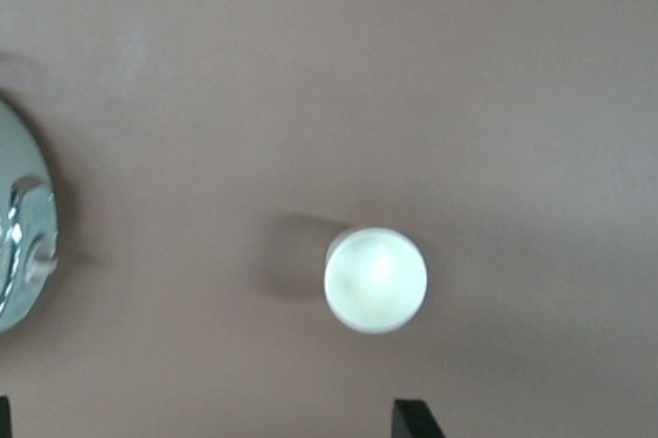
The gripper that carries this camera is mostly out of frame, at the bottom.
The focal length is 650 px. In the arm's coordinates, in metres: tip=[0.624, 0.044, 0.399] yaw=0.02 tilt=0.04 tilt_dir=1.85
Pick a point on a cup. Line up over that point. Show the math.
Cup: pixel (373, 277)
Where the gripper would land: (235, 238)
Offset right in the image ≈ 0.106 m
Offset up in the image ≈ -0.021 m
Image right, in the arm's axes = (cos(yaw), sin(yaw)) = (cos(0.02), sin(0.02)) = (1.000, 0.020)
Image up, in the arm's axes = (-sin(yaw), cos(yaw)) = (-0.020, 1.000)
Move = offset right × image right + offset up × image up = 0.106 × (1.000, 0.020) + (-0.021) × (-0.020, 1.000) = (0.106, -0.019) m
Target = tip + move = (0.624, 0.044) + (0.106, -0.019) = (0.730, 0.025) m
Distance to move = √(0.106² + (-0.019)²) = 0.108 m
Already lined up (within 0.02 m)? 0.108 ≥ 0.02, so no
